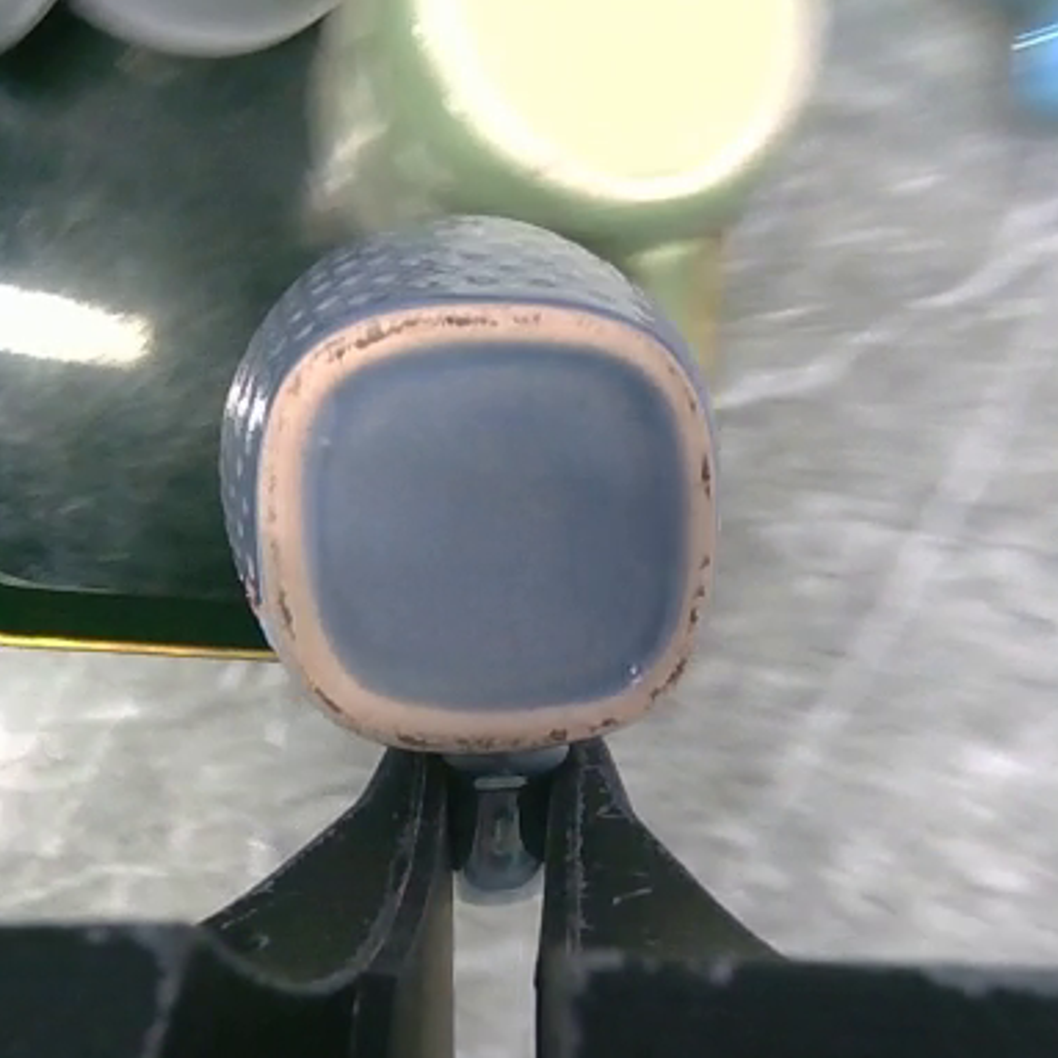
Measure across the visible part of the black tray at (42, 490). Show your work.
True span ≈ 13.6 cm
Edge pixels: (78, 643), (101, 36)
Span in the image = √((101 - 78)² + (643 - 36)²) = 607 px
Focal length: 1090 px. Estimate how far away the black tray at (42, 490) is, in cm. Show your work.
Depth = focal length · true span / span in the image = 1090 · 13.6 / 607 = 24.4 cm
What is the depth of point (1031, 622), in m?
0.345
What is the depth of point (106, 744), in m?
0.267
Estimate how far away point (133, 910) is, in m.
0.275
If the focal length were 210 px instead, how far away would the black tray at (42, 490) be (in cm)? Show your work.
Depth = focal length · true span / span in the image = 210 · 13.6 / 607 = 4.7 cm
